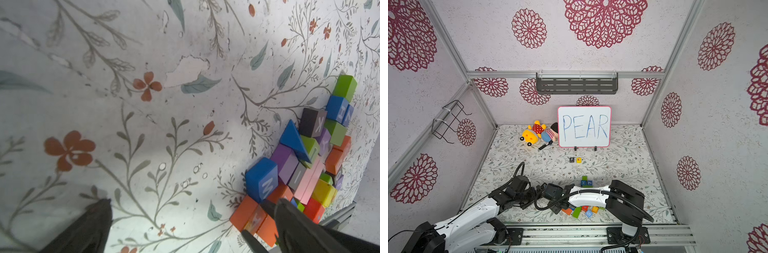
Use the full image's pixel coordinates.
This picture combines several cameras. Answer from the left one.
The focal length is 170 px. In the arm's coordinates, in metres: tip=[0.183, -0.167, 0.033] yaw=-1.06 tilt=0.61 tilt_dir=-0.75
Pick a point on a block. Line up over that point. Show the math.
Block: at (255, 220)
Going straight down, the gripper lands at: (175, 175)
Offset right in the picture ≈ 0.075 m
Offset up in the picture ≈ -0.071 m
Picture right, in the arm's axes = (cos(yaw), sin(yaw)) = (cos(-1.06), sin(-1.06)) = (0.489, -0.872)
Picture up, in the arm's axes = (-sin(yaw), cos(yaw)) = (0.872, 0.489)
Move = offset right * picture right + offset up * picture up = 0.075 * (0.489, -0.872) + (-0.071) * (0.872, 0.489) = (-0.025, -0.100) m
New position = tip + move = (0.183, -0.167) + (-0.025, -0.100) = (0.158, -0.267) m
Length of the move = sqrt((-0.025)^2 + (-0.100)^2) = 0.103 m
Lined up to begin with (within 0.02 m)? 0.103 >= 0.02, so no
